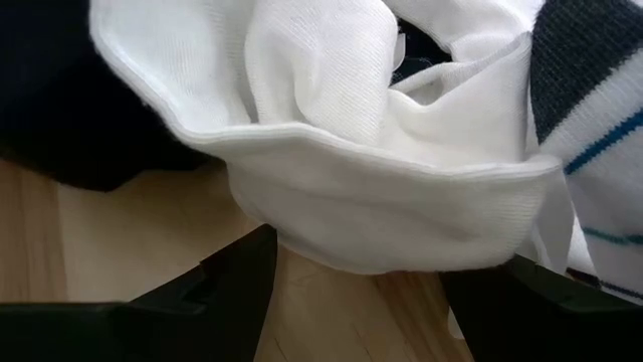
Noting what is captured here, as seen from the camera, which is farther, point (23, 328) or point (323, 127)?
point (323, 127)

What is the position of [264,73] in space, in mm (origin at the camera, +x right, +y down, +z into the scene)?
(-13, -24, 70)

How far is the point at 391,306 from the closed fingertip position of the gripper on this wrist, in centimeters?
3.2

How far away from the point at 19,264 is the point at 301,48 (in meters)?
0.119

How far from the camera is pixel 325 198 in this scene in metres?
0.072

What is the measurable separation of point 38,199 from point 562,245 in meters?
0.171

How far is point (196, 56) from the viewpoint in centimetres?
7.0

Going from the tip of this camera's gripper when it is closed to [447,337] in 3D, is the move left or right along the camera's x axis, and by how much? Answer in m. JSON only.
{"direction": "right", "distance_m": 0.036}

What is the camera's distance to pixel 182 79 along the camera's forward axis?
68 millimetres

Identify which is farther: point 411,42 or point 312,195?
point 411,42

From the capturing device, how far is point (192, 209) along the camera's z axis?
0.126 meters

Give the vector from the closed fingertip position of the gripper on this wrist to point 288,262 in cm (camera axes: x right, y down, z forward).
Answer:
(-2.3, 1.0, 1.1)

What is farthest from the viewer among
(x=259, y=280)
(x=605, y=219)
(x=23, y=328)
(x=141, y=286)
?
(x=141, y=286)

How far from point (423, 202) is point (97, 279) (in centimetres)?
11.3

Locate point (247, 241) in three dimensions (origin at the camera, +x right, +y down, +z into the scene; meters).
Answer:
(-0.021, 0.016, 0.089)

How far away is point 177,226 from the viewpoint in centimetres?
12.3

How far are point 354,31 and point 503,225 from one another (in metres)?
0.049

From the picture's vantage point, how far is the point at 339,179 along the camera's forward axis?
2.53 inches

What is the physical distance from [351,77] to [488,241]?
43 mm

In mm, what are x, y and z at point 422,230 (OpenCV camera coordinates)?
(21, 10, 69)

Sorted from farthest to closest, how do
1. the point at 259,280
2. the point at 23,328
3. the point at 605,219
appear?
the point at 259,280, the point at 605,219, the point at 23,328

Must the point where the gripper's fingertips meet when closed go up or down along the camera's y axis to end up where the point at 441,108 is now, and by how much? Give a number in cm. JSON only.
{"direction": "up", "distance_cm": 3.5}

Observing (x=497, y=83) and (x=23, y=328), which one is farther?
(x=497, y=83)

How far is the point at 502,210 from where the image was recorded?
0.197ft

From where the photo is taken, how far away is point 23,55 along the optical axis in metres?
0.071

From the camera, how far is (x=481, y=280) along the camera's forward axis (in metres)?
0.079
